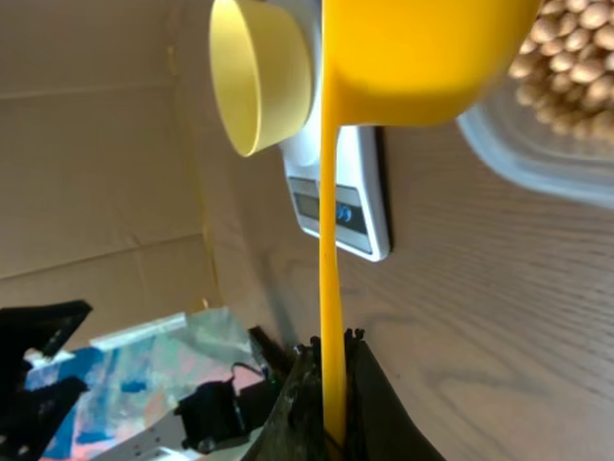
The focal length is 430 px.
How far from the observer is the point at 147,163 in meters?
1.046

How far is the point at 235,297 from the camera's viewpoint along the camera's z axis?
0.990 metres

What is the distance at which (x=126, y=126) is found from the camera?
1.014 metres

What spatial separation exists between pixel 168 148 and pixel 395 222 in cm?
86.6

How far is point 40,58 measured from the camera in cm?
92.8

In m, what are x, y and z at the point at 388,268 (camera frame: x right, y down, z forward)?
(0.066, 0.031, 0.344)

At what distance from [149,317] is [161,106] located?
0.532 meters

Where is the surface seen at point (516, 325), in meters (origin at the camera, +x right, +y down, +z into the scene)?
(0.116, 0.053, 0.233)

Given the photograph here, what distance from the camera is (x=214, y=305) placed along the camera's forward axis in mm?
1182

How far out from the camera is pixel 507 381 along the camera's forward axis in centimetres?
24.9

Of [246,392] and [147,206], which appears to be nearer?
[246,392]

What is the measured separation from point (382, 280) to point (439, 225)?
0.097 metres

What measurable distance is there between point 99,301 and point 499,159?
1.107m

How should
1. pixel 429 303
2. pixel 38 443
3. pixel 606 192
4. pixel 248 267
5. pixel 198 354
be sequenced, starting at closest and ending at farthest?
pixel 606 192 → pixel 429 303 → pixel 38 443 → pixel 248 267 → pixel 198 354

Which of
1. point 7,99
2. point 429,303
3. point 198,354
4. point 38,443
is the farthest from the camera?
point 198,354

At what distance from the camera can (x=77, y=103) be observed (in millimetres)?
967

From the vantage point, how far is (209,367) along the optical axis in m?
1.214

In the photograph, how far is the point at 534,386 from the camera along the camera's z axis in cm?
23.1

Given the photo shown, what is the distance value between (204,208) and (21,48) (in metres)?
0.507

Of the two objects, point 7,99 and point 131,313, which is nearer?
point 7,99

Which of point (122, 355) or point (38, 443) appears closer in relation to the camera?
point (38, 443)

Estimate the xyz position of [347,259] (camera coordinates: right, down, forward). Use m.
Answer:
(0.039, 0.028, 0.410)

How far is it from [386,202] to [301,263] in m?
0.224
